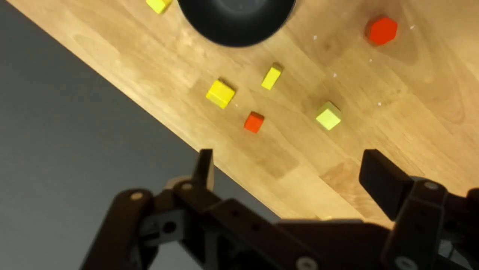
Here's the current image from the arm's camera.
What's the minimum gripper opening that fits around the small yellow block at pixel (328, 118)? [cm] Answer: 3.9 cm
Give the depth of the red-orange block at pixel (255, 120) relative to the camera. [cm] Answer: 51.6 cm
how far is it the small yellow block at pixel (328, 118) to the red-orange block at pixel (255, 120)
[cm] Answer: 13.1 cm
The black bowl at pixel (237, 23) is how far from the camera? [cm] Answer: 44.1 cm
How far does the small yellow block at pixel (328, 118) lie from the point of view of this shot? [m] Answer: 0.475 m
